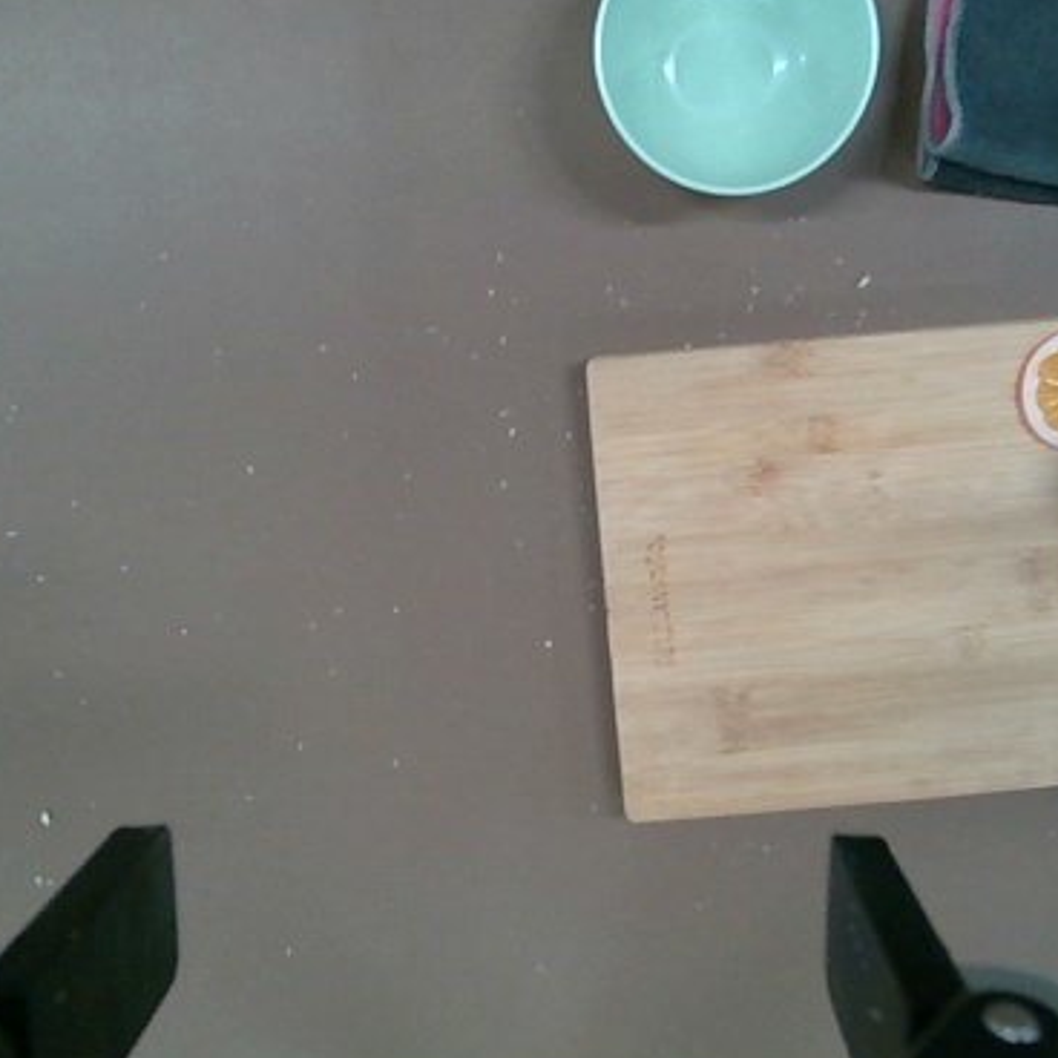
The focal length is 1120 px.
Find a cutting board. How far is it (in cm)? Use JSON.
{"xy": [849, 625], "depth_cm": 55.0}
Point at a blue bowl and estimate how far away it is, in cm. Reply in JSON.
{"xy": [734, 50], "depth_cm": 50.3}
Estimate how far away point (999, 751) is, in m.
0.56
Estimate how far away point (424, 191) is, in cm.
52.9
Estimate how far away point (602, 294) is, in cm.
53.7
